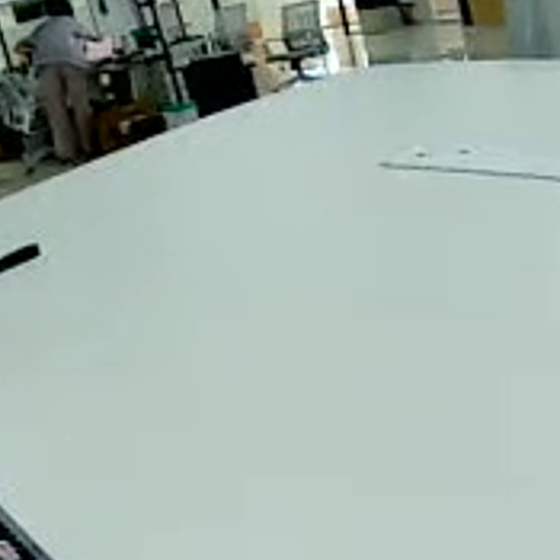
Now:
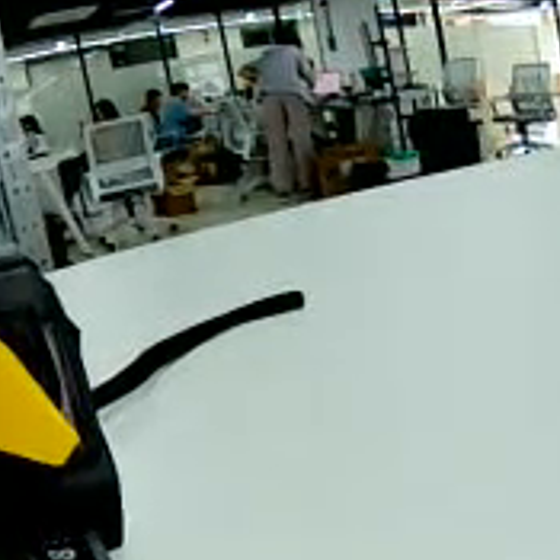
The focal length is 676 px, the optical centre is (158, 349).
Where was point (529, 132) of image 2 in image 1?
[304, 67]
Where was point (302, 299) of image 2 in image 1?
[40, 251]
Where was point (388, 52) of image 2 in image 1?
[157, 10]
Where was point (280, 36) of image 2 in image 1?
[51, 8]
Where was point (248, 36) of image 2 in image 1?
[20, 12]
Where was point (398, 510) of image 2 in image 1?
[81, 358]
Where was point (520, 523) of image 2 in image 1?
[149, 350]
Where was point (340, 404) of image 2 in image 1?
[56, 312]
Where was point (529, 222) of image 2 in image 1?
[227, 163]
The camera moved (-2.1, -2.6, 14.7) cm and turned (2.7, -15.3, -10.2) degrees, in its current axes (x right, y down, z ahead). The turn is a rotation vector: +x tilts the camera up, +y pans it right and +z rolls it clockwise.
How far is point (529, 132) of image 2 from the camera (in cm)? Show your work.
Same point in image 1: (304, 67)
Lens distortion: too large to triangulate
Depth ≈ 458.8 cm
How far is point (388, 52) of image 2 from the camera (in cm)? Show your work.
Same point in image 1: (157, 10)
Lens distortion: too large to triangulate
Depth ≈ 501.6 cm
